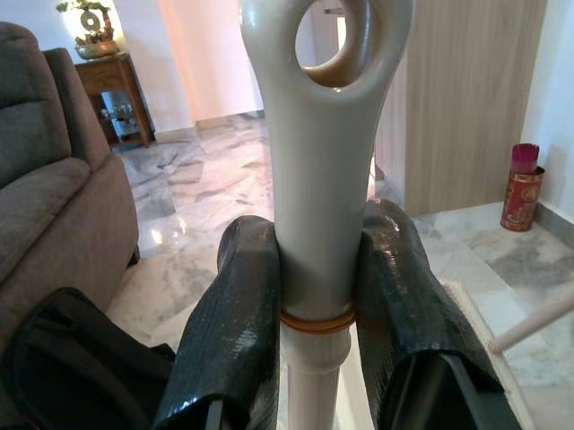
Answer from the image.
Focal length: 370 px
- farther item, the surface at (142, 309) vs the surface at (42, 229): The surface at (142, 309).
- the surface at (315, 207) distance to camera: 7.2cm.
- camera depth of the surface at (319, 304): 8.6cm.
- the surface at (315, 207)–the surface at (291, 308) distance: 2.9cm.
- the surface at (30, 90) or the surface at (22, 236) farther away: The surface at (30, 90).
- distance between the surface at (142, 309) and the surface at (22, 236): 48.7cm.
- the surface at (319, 304) / the surface at (30, 90) distance: 114.5cm.
- the surface at (291, 308) depth (from camera): 8.7cm.
